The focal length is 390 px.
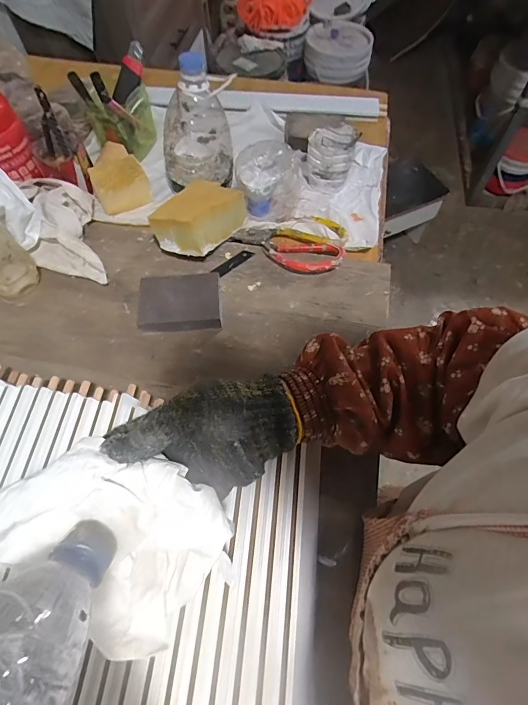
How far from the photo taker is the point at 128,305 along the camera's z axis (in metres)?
0.496

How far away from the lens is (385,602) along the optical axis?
0.216 meters

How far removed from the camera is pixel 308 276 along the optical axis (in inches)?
20.36

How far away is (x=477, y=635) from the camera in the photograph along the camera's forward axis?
17.2cm

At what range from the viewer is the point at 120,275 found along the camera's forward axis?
0.515m

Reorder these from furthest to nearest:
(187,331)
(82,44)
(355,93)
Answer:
1. (82,44)
2. (355,93)
3. (187,331)

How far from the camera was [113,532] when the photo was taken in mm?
242

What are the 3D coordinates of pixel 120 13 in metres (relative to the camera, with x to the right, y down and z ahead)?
(-0.370, -0.870, 0.999)

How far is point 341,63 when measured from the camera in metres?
1.540

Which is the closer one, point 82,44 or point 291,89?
point 291,89

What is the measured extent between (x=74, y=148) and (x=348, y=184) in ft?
1.339

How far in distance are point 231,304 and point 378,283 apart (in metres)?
0.195

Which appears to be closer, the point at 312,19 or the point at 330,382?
the point at 330,382

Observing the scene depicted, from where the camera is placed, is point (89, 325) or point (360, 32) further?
point (360, 32)

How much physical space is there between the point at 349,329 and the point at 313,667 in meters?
0.336

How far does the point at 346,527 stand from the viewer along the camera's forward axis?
0.376 m

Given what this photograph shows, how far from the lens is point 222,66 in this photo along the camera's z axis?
155.4 cm

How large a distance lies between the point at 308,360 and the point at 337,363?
0.095 ft

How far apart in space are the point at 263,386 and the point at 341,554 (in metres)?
0.199

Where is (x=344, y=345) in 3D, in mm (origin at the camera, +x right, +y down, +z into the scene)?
(66, -6, 317)

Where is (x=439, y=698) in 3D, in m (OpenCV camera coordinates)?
(0.081, 0.161, 0.181)

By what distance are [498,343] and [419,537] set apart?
0.151 m

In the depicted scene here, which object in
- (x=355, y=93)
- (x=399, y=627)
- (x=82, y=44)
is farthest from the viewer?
(x=82, y=44)
